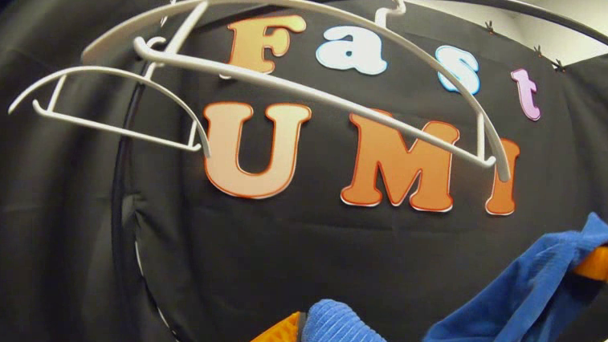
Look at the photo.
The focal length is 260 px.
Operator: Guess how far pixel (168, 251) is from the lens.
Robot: 74.3 centimetres, roughly.
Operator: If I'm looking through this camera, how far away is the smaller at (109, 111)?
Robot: That's 61.2 centimetres.
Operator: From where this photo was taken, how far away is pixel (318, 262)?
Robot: Depth: 69.2 centimetres.
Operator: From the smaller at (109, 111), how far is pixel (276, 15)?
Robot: 66.0 centimetres
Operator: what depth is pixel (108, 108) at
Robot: It's about 60.6 centimetres away.
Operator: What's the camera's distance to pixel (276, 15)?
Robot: About 75.4 centimetres.
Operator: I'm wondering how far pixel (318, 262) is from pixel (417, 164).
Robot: It's about 43.5 centimetres.
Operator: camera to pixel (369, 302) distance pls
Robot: About 66.2 centimetres from the camera.
